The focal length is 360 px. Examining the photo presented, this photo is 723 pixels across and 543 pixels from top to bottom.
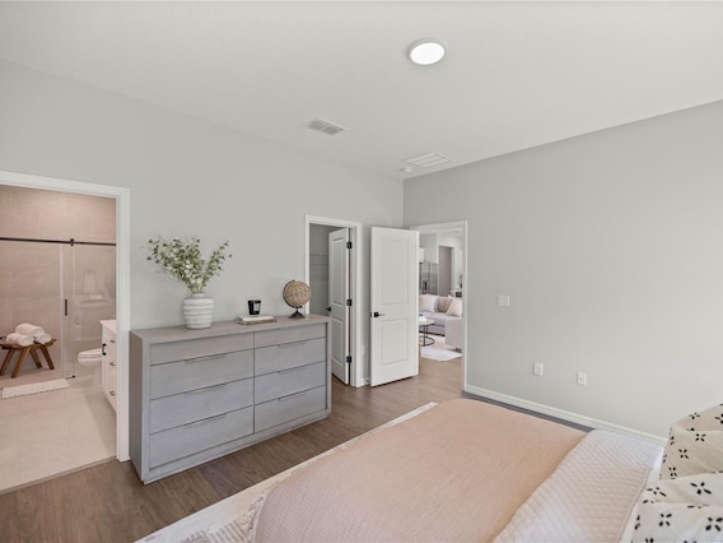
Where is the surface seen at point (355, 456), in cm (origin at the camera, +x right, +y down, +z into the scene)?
(-2, 81, 158)

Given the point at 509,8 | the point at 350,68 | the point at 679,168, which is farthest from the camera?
the point at 679,168

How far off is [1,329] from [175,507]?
15.3ft

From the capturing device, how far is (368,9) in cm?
181

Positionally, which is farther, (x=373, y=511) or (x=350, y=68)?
(x=350, y=68)

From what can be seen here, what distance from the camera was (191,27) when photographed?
6.53ft

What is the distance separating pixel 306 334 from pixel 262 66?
2150mm

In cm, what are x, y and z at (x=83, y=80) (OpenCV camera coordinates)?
(-193, -133, 259)

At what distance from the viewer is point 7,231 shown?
4.99 metres

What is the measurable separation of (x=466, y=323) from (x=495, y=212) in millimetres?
1326

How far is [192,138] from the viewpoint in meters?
3.11

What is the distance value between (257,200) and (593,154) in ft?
10.5

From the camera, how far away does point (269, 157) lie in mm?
3616

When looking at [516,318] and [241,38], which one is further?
[516,318]

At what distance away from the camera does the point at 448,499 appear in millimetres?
1298

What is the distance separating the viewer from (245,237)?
3.43 meters

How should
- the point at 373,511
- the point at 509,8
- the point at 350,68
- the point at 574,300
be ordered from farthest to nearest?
1. the point at 574,300
2. the point at 350,68
3. the point at 509,8
4. the point at 373,511

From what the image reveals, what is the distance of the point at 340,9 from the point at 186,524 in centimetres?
288

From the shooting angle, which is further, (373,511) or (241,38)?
(241,38)

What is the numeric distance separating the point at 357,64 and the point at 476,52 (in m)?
0.73

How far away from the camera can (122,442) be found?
9.02 ft

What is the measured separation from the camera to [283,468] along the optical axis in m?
2.64

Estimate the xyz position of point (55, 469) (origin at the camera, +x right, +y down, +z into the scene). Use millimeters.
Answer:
(-2148, 1393, 2623)
